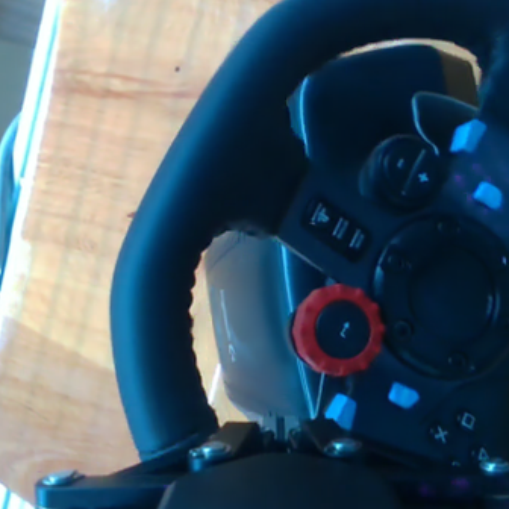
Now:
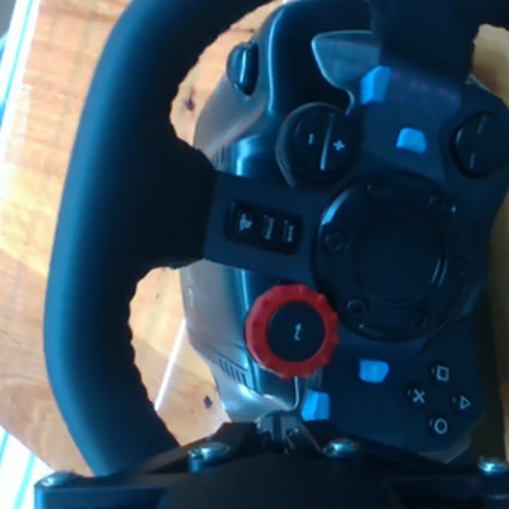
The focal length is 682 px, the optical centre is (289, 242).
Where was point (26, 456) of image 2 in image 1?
out of view
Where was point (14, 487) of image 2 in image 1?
out of view
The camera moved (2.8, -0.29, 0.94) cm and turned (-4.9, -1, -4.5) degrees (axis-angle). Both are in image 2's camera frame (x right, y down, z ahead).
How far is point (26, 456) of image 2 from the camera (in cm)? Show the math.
Same point in image 1: out of view, so can't triangulate
Estimated depth: about 63.6 cm
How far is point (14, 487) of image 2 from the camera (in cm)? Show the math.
Same point in image 1: out of view, so can't triangulate
Estimated depth: about 64.6 cm
